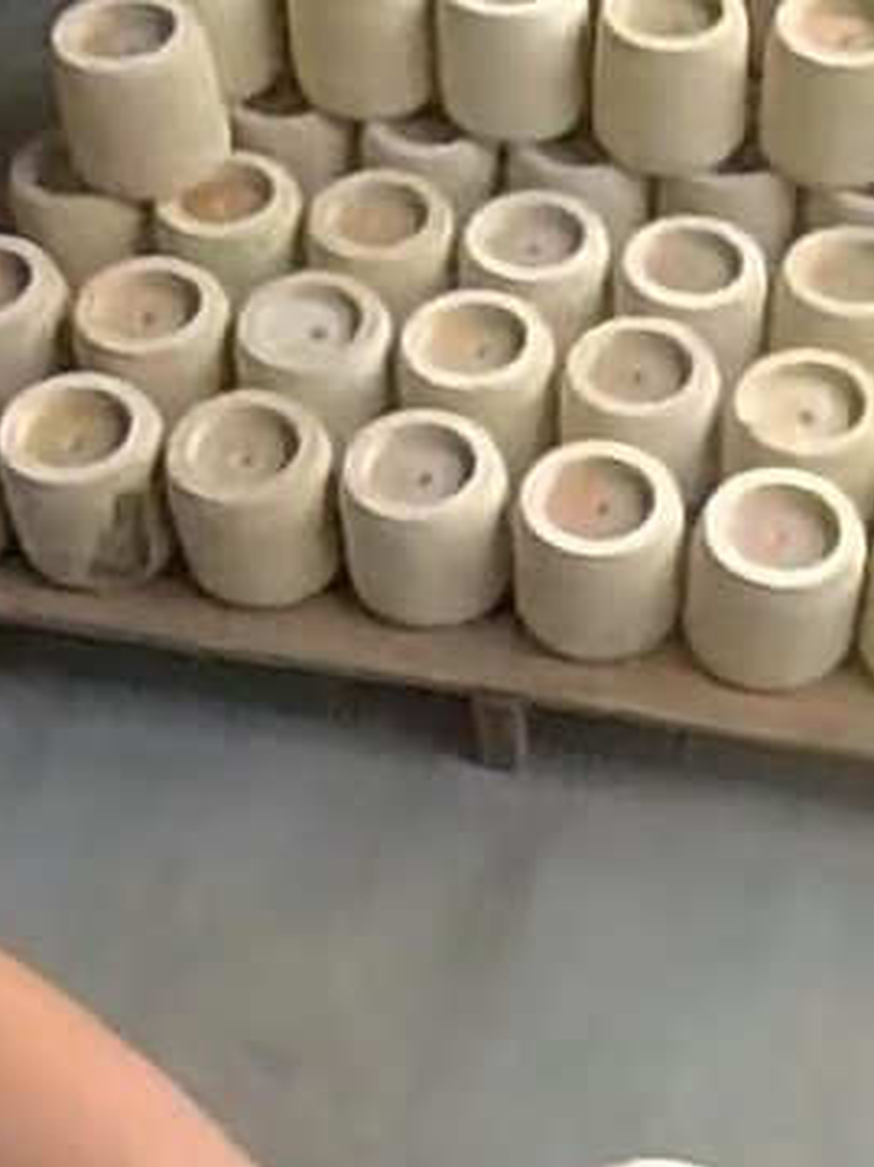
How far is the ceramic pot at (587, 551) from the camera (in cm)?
145.1
